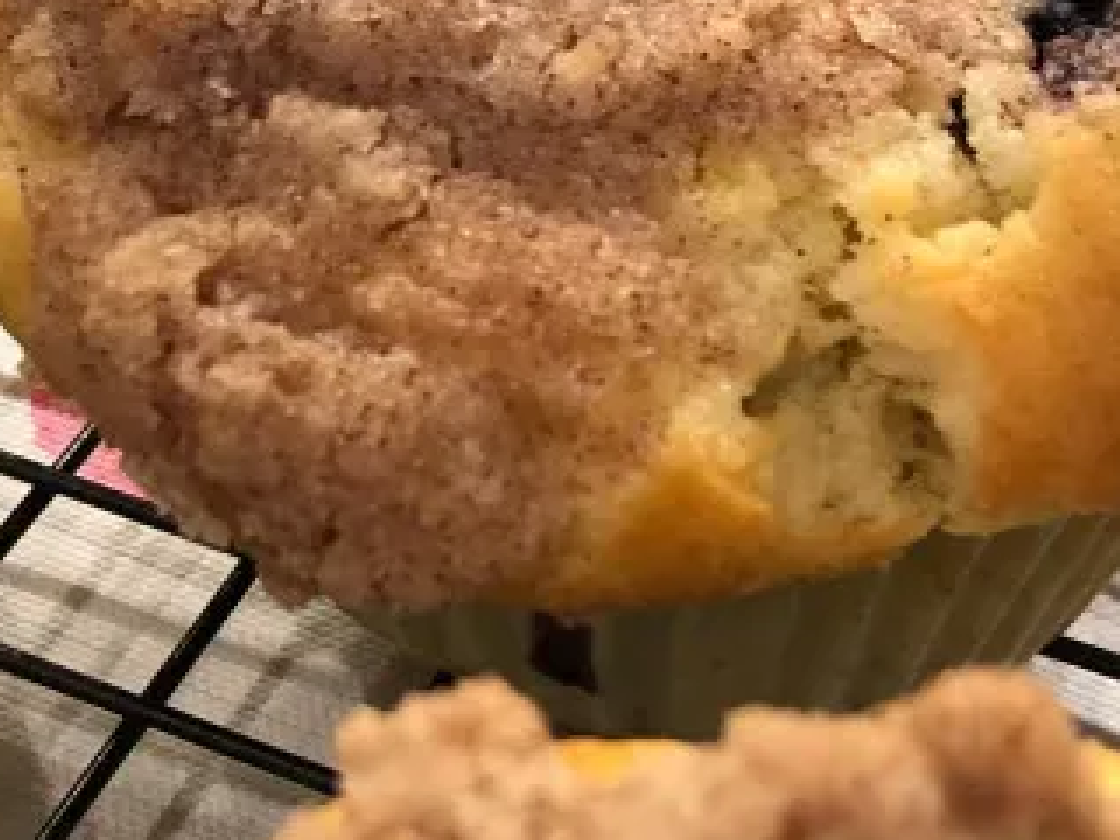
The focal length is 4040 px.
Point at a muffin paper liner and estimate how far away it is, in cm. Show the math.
Position in the image: (789, 631)
Edges: (369, 624), (1118, 568)
Size in the image = √((1118 - 369)² + (624 - 568)²) = 751 px
Physical size ≈ 4.8 cm
Depth = focal length × physical size / size in the image = 4040 × 4.8 / 751 = 25.8 cm
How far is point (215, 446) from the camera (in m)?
0.24
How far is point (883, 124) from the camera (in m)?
0.25
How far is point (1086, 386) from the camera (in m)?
0.24
